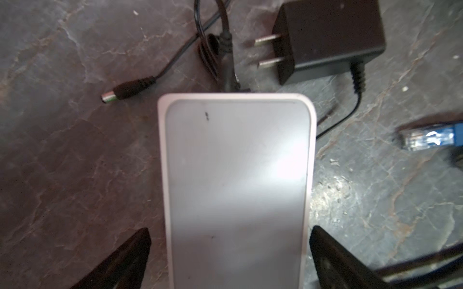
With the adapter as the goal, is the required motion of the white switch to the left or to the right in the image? Right
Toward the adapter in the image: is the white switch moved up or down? Up
